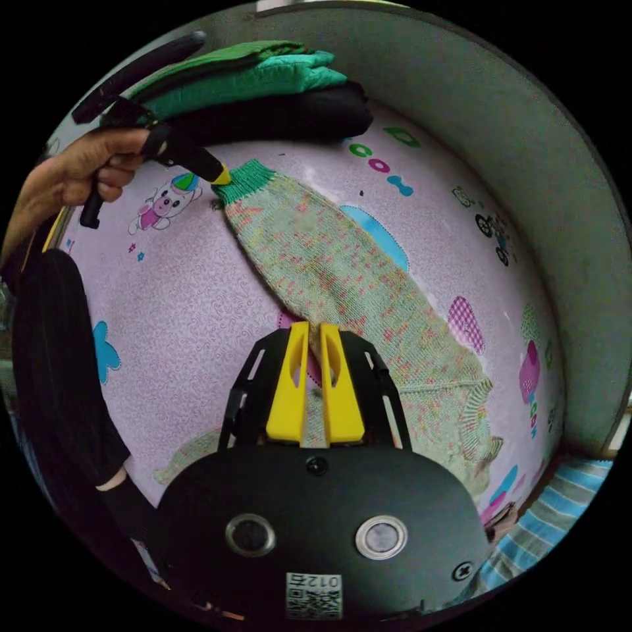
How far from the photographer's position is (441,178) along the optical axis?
0.235 m

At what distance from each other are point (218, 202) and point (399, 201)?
0.805 ft

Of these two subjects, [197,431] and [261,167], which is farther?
[261,167]

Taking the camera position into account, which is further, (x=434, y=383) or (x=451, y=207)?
(x=451, y=207)

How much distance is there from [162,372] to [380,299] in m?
0.253

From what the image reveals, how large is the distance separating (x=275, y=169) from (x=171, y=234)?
0.166m

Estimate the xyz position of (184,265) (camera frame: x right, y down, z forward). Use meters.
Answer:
(-0.152, -0.066, 0.176)

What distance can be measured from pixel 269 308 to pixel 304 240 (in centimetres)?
8.3

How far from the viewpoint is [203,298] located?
0.571 feet

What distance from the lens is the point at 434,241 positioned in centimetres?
21.0

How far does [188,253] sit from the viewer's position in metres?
0.179

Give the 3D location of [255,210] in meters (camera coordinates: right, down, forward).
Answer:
(-0.071, -0.133, 0.190)

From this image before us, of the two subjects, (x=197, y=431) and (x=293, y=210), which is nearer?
(x=197, y=431)

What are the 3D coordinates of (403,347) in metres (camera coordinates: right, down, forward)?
(0.092, 0.026, 0.180)

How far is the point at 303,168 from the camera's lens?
0.206 m

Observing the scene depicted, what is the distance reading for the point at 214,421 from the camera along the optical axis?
15.8cm

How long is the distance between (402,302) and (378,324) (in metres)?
0.040

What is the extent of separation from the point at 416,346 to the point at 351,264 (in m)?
0.113

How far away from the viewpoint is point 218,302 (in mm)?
175

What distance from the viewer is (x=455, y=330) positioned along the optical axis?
0.647 ft

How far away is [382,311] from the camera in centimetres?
18.3
